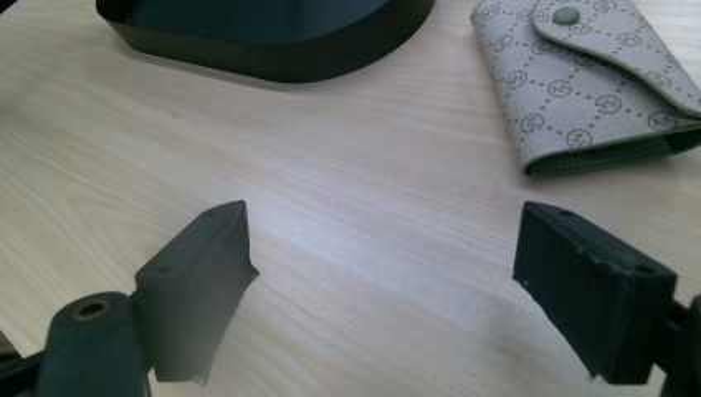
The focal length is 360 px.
**Question:** I want to know how far pixel column 620, row 209 is from the camera.
1: 8 cm 2: 14 cm
**Answer:** 2: 14 cm

**Question:** Need the closer of pixel column 81, row 149 and pixel column 311, row 326 to the camera.
1: pixel column 81, row 149 2: pixel column 311, row 326
**Answer:** 2: pixel column 311, row 326

**Question:** What's the range from the camera to pixel column 587, row 245?
1: 7 cm 2: 24 cm 3: 13 cm
**Answer:** 1: 7 cm

**Question:** please estimate depth for pixel column 458, row 339
1: 7 cm 2: 4 cm 3: 13 cm 4: 2 cm
**Answer:** 3: 13 cm

**Question:** Need the farther of pixel column 557, row 237 and pixel column 424, row 159 from the camera.
1: pixel column 557, row 237 2: pixel column 424, row 159
**Answer:** 2: pixel column 424, row 159

**Question:** In three-dimensional space, how far apart are pixel column 620, row 209 and pixel column 587, row 245?
1: 17 cm 2: 8 cm
**Answer:** 2: 8 cm

